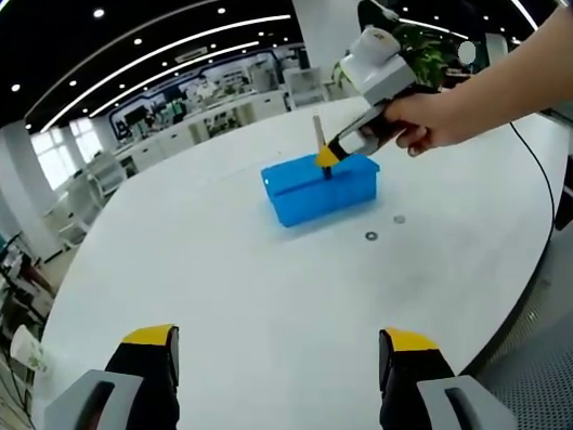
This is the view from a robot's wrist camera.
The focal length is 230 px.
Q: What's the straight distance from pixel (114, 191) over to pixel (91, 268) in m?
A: Roughly 2.55 metres
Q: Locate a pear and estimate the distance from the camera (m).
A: I can't spot any pear.
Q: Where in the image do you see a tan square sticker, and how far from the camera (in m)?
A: I don't see a tan square sticker.
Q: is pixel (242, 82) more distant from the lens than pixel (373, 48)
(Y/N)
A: Y
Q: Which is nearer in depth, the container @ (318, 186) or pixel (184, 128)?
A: The container @ (318, 186)
